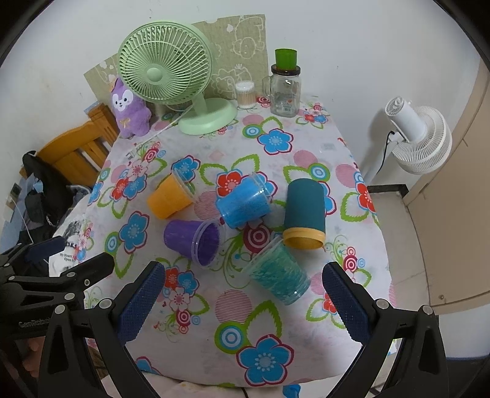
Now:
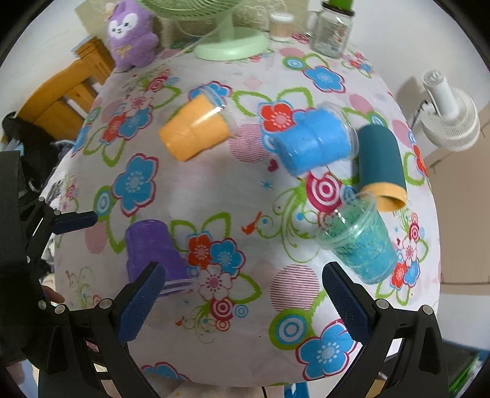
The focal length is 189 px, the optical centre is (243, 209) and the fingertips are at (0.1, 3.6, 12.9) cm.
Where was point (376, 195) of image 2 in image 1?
[286, 238]
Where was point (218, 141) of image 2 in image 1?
[185, 206]
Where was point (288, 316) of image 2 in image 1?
[228, 326]
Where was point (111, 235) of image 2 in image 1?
[117, 266]
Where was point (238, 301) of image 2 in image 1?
[194, 312]
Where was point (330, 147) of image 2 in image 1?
[251, 208]
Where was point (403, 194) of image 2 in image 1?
[317, 234]
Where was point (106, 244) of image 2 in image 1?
[113, 271]
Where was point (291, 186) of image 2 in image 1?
[232, 235]
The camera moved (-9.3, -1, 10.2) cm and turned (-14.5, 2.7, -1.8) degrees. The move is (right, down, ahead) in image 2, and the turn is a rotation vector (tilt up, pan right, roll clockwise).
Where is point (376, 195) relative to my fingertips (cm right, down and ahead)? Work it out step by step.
In image 1: (286, 238)
Lens distortion: too large to triangulate
Depth by eye ≈ 16.8 cm
Right of the camera ≈ 14.5 cm
Down from the camera ≈ -1.5 cm
Offset = (right, down, depth) − fingertips = (14.5, -1.5, 16.8) − (0.1, 3.6, 12.9) = (14.4, -5.1, 3.9) cm
Would closing now pinch that exact spot? no
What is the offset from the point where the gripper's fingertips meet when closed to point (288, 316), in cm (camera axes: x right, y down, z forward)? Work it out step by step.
In image 1: (228, 326)
Lens distortion: too large to triangulate
Depth by eye ≈ 18.9 cm
Right of the camera ≈ 5.2 cm
Down from the camera ≈ 12.3 cm
Offset = (right, down, depth) − fingertips = (5.2, 12.3, 18.9) − (0.1, 3.6, 12.9) = (5.1, 8.7, 6.0) cm
Would closing now pinch that exact spot? no
